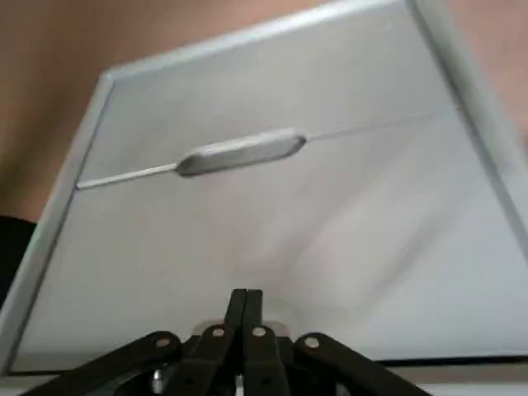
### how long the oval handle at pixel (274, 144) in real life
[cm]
10.5

